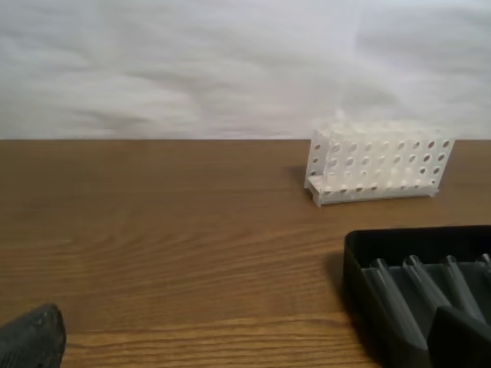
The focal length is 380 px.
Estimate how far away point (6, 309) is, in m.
0.307
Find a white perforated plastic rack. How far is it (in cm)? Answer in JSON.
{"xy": [379, 160], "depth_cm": 47.4}
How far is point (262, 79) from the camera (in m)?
0.601
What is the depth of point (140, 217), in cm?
43.2
